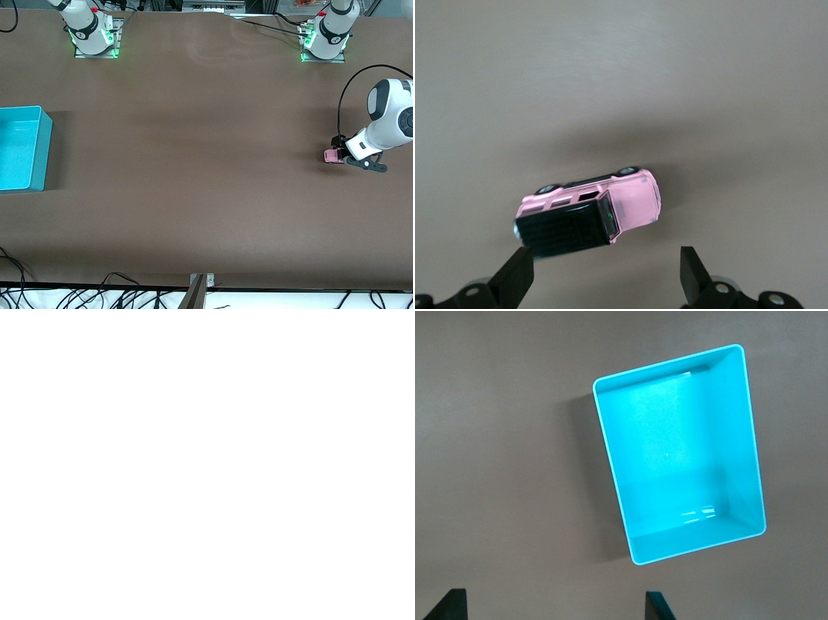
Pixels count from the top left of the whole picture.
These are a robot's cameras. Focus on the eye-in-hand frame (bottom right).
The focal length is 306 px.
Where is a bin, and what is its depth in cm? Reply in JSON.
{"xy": [695, 541], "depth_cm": 55.2}
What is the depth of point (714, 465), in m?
0.602
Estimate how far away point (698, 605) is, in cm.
66.2
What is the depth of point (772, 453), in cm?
60.3
